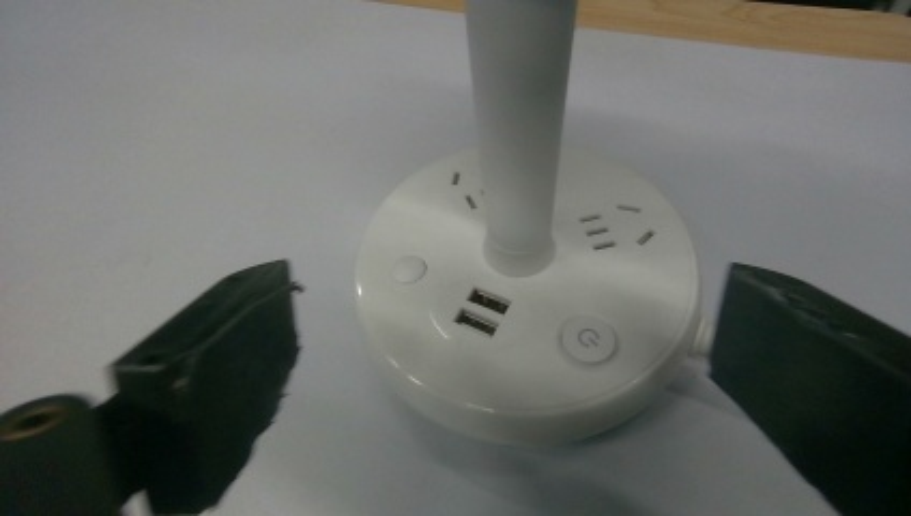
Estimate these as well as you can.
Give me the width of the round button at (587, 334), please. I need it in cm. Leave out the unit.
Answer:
1.6
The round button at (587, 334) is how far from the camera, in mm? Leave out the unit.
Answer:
138
